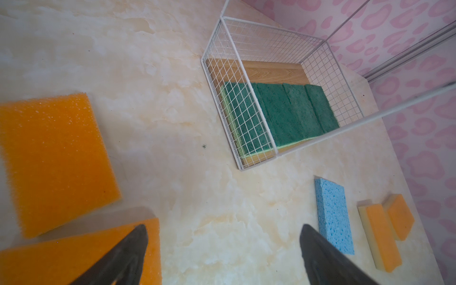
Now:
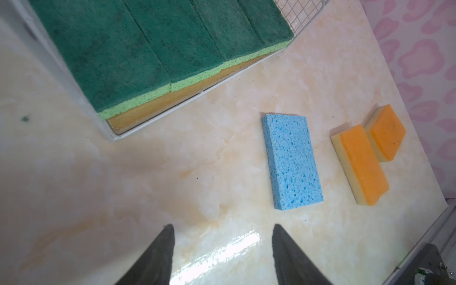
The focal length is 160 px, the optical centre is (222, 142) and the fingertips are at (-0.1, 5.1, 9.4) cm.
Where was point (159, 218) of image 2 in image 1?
[257, 228]
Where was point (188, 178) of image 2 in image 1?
[272, 208]
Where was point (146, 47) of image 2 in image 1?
[270, 123]
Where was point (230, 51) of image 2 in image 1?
[307, 133]
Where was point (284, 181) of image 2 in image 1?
[330, 230]
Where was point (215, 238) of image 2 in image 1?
[285, 256]
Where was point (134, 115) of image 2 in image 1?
[252, 158]
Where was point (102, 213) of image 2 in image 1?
[230, 214]
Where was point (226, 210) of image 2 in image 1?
[292, 238]
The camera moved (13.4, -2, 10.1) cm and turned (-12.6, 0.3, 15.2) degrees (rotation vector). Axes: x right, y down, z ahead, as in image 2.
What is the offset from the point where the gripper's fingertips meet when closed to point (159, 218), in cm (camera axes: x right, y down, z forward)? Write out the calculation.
Match in image 1: (257, 228)
Lens distortion: small
With the camera's turn undone = (257, 228) rotated by (12.6, -0.3, -15.2) degrees = (269, 176)
Shift in x = 269 - 159 = 110 px
Pixels from centre = 269 - 222 = 47 px
Depth = (focal length * move right - pixels from centre * move ahead) / shift = (160 * 13.4 - 47 * 10.1) / 110 = (2144 - 474.7) / 110 = 1669.3 / 110 = 15.2 cm
Right of the camera ~ -5.9 cm
Down from the camera ~ 6.7 cm
From the fingertips = (right, down, depth) - fingertips = (-5.9, 6.7, 15.2) - (-0.1, 5.1, 9.4) = (-5.8, 1.6, 5.8) cm
Is that point where the fingertips would close? no
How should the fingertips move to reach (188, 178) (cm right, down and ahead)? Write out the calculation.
Match in image 1: (272, 208)
Lens distortion: small
With the camera's turn undone = (272, 208) rotated by (12.6, -0.3, -15.2) degrees = (279, 156)
Shift in x = 279 - 188 = 91 px
Pixels from centre = 279 - 222 = 57 px
Depth = (focal length * move right - pixels from centre * move ahead) / shift = (160 * 13.4 - 57 * 10.1) / 91 = (2144 - 575.7) / 91 = 1568.3 / 91 = 17.2 cm
Right of the camera ~ -3.6 cm
Down from the camera ~ 3.7 cm
From the fingertips = (right, down, depth) - fingertips = (-3.6, 3.7, 17.2) - (-0.1, 5.1, 9.4) = (-3.5, -1.4, 7.8) cm
Is that point where the fingertips would close? no
